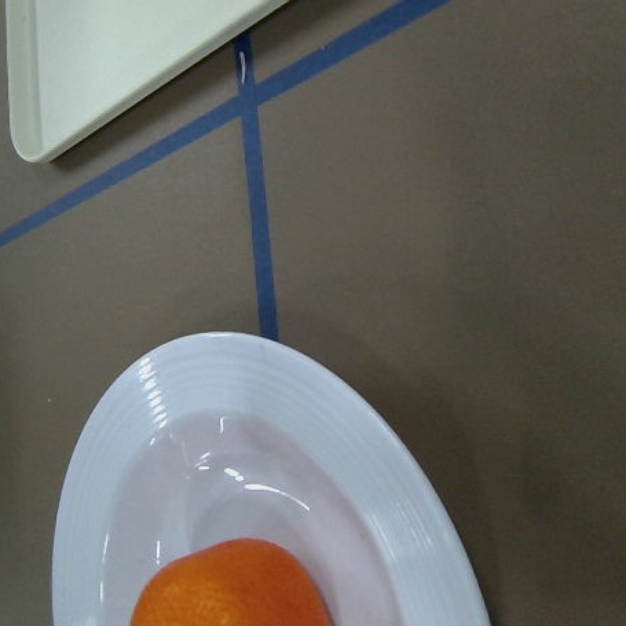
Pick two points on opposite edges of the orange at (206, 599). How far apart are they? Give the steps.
True span ≈ 6.4 cm
Opposite edges: (139, 599), (322, 599)
Span in the image = 322 − 139 = 183 px
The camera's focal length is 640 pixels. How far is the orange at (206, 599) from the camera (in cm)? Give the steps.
Depth = focal length × true span ÷ span in the image = 640 × 6.4 ÷ 183 = 22.4 cm
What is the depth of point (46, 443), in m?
0.389
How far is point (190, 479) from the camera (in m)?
0.273
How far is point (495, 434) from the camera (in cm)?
20.4
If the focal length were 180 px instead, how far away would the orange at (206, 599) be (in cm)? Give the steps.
Depth = focal length × true span ÷ span in the image = 180 × 6.4 ÷ 183 = 6.3 cm
